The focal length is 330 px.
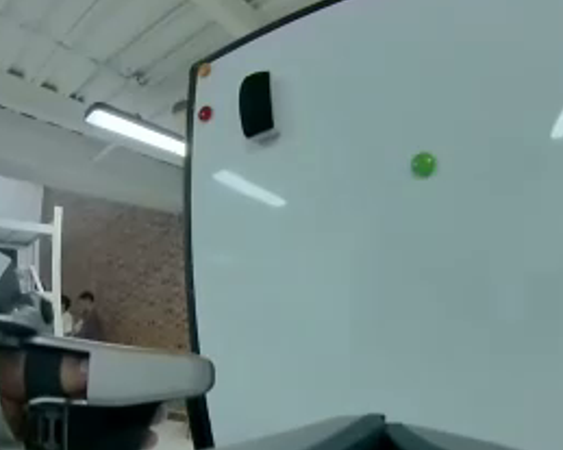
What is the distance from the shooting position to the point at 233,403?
49.3 centimetres

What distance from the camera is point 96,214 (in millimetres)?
5050

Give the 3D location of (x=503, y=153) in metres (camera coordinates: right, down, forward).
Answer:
(0.256, -0.091, 0.326)

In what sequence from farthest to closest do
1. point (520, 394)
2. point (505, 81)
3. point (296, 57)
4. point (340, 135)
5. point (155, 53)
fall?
point (155, 53) → point (296, 57) → point (340, 135) → point (505, 81) → point (520, 394)

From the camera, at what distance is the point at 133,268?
4399 millimetres

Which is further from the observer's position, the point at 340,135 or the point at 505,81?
the point at 340,135

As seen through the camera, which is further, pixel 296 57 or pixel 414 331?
pixel 296 57

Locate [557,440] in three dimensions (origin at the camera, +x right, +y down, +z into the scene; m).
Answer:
(0.291, 0.246, 0.236)

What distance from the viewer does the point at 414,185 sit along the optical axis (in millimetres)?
383

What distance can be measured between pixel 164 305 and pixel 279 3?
3389 millimetres

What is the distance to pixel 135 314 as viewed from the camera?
14.042 feet

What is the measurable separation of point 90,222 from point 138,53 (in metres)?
3.616

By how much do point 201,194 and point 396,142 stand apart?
34.9cm

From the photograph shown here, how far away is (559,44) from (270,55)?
46.4cm

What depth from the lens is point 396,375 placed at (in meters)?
0.357

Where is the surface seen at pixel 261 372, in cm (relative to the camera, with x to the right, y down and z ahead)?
(-3.6, 21.5, 46.9)

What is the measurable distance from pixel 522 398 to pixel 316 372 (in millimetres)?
263

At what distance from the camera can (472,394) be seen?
0.302 m

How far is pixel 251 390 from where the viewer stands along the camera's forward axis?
476mm

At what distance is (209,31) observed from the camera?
207.3 centimetres

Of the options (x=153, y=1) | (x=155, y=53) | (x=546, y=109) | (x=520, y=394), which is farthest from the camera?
(x=155, y=53)

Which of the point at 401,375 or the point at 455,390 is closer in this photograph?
the point at 455,390

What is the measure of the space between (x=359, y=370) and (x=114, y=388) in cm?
30.1
